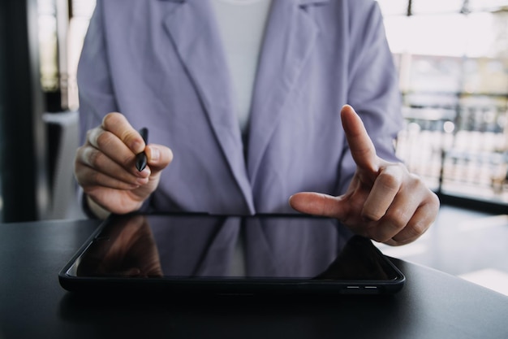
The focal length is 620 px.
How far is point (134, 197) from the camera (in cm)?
62.7
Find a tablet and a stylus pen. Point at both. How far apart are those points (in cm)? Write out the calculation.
Tablet: pixel (229, 258), depth ≈ 48.0 cm
Stylus pen: pixel (142, 154), depth ≈ 52.1 cm
Offset across the image ≈ 11.0 cm
Depth offset = 52.1 - 48.0 = 4.1 cm
Straight-line distance = √(offset across the image² + depth offset²) = √(11.0² + 4.1²) = 11.7 cm
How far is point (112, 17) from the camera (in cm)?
74.1
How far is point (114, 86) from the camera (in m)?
0.743
